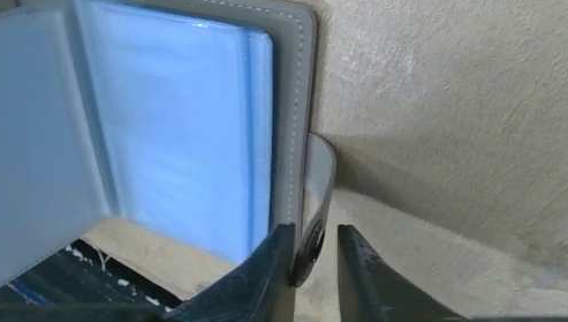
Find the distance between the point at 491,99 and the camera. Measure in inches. 5 in
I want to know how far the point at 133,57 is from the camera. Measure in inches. 6 in
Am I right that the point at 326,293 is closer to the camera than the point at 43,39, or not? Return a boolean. false
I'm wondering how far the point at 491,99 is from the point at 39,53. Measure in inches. 6 in
